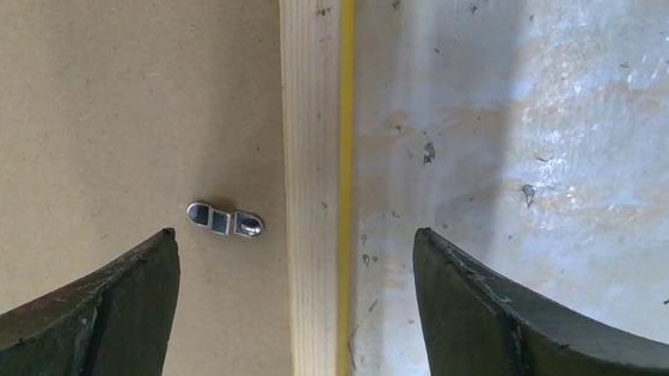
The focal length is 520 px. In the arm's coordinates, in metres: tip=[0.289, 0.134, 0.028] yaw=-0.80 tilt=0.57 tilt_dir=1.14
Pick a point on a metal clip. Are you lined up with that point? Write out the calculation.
Metal clip: at (244, 225)
Going straight down, the gripper lands at: (301, 230)
Gap right in the picture ≈ -0.021 m
Gap up in the picture ≈ -0.003 m
Picture right, in the arm's axes = (cos(yaw), sin(yaw)) = (cos(-0.80), sin(-0.80)) = (0.697, -0.717)
Picture up, in the arm's axes = (-sin(yaw), cos(yaw)) = (0.717, 0.697)
Move = gap right × picture right + gap up × picture up = -0.021 × (0.697, -0.717) + (-0.003) × (0.717, 0.697) = (-0.017, 0.013) m
Goal = tip + move = (0.289, 0.134) + (-0.017, 0.013) = (0.272, 0.147) m
Length of the move = √((-0.017)² + 0.013²) = 0.021 m
Lined up (within 0.02 m)? 0.021 ≥ 0.02, so no
